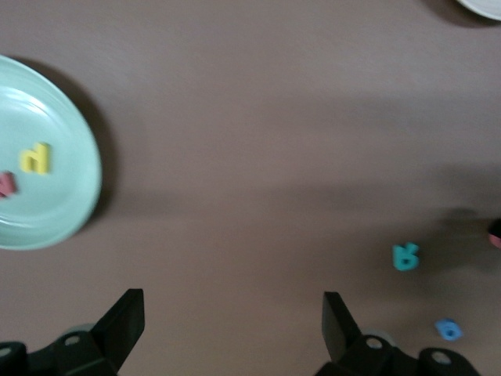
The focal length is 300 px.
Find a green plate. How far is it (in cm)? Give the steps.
Position in the image: (52, 203)
Edge pixels: (50, 82), (50, 244)
Apparent size = 244 - 82 = 162 px
Physical size ≈ 17.0 cm
Depth = focal length * physical size / apparent size = 300 * 17.0 / 162 = 31.5 cm
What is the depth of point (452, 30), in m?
0.305
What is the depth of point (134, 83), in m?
0.306
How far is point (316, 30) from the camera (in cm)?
29.9
